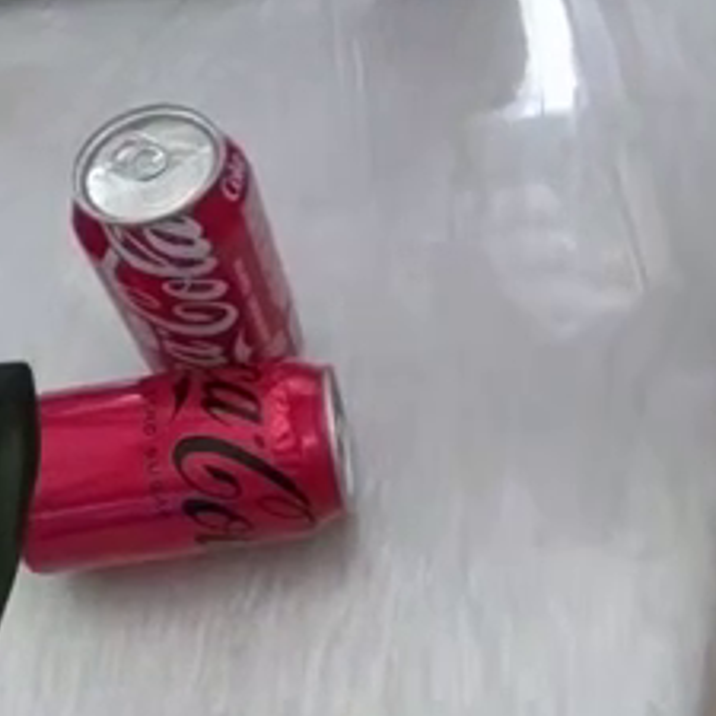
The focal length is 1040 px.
Input: Could a parallel gripper set to 20 mm close around the red can located at (x=163, y=217)?
Output: No.
Input: Compute the real length of the red can located at (x=163, y=217). I need it in millimetres. Roughly is fine.
Output: 91 mm.
